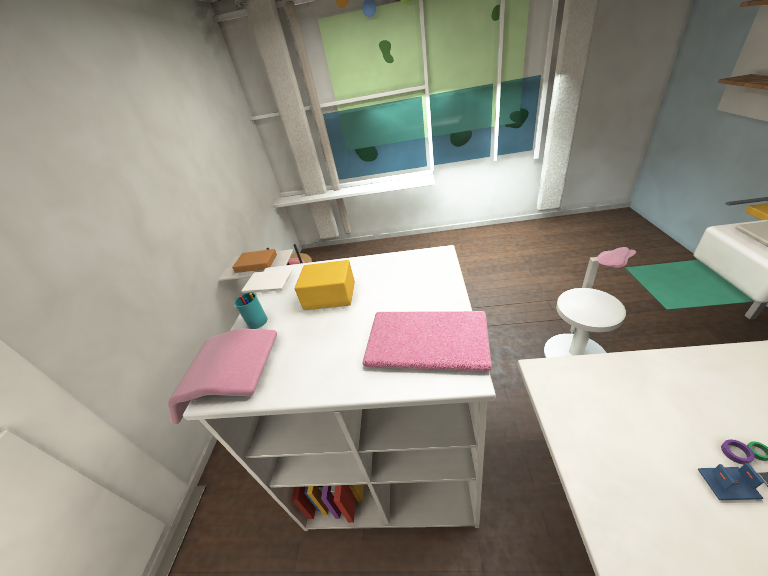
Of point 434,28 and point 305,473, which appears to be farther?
point 434,28

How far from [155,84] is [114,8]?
0.405m

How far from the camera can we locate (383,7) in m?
2.982

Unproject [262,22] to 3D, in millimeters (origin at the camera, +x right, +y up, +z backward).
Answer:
(-1103, 2411, -2916)

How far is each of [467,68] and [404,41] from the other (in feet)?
2.234

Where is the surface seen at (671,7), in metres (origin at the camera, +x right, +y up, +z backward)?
(2.643, 2.579, -2.953)

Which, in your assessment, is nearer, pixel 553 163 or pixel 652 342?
pixel 652 342

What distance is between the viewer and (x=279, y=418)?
1464 millimetres

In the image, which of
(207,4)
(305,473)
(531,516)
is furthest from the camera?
(207,4)

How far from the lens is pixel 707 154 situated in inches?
116.27

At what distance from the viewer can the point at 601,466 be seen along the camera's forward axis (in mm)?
1209

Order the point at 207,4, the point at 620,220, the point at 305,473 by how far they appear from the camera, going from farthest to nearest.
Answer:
1. the point at 620,220
2. the point at 207,4
3. the point at 305,473

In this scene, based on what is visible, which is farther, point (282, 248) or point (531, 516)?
point (282, 248)

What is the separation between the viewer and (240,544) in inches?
73.88

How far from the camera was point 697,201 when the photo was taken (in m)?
3.111

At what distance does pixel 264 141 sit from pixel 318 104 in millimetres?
858

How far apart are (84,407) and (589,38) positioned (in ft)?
15.023

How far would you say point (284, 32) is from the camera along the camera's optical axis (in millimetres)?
3145

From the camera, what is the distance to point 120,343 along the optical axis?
5.836 ft

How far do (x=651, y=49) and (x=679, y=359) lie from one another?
337.2 centimetres

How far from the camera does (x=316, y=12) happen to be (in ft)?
9.994

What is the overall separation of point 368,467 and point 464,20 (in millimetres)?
3771

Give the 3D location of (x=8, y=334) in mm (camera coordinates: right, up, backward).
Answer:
(-1530, -189, -1308)
